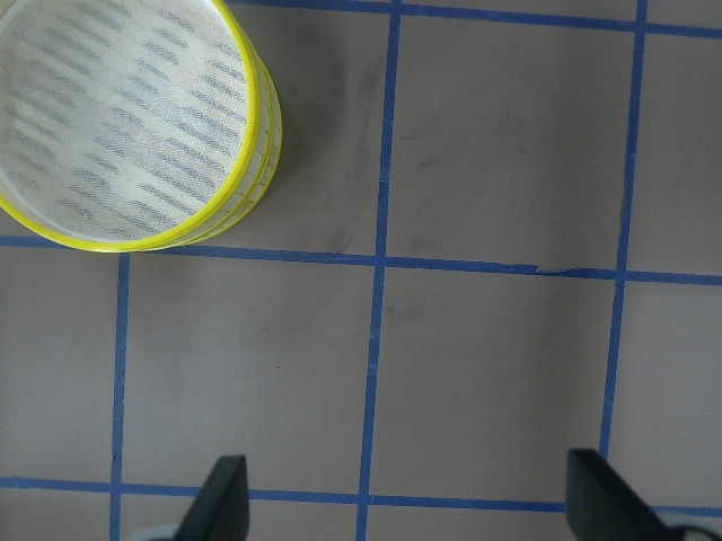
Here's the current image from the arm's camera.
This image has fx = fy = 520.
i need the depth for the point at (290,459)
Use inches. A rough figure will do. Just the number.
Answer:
20
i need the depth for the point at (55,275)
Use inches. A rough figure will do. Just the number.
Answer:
19
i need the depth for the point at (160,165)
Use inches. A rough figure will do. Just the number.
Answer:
16
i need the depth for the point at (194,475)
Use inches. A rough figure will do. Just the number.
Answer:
20
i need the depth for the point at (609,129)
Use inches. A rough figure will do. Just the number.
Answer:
20
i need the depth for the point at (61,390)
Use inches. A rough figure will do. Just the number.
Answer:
20
